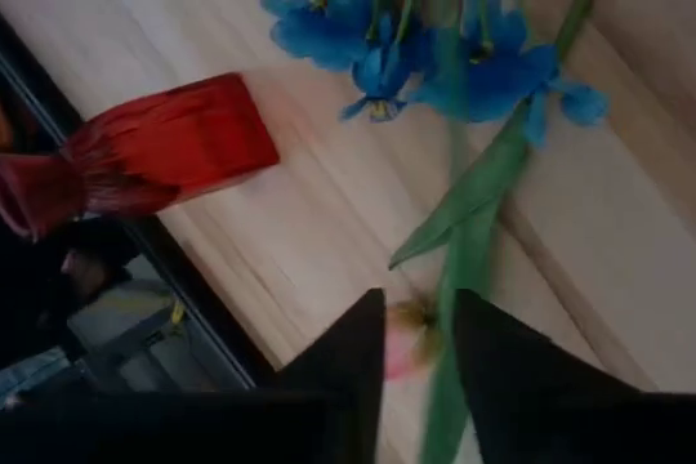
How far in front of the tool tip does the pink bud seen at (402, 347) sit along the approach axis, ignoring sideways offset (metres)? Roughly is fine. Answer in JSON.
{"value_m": 0.10}
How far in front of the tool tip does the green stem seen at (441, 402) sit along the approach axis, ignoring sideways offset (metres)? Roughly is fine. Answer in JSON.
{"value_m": 0.10}
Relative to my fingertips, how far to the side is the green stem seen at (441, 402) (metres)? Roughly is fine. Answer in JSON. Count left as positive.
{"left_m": -0.02}
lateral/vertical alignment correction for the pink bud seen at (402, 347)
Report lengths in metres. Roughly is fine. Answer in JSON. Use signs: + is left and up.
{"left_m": 0.00, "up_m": -0.08}
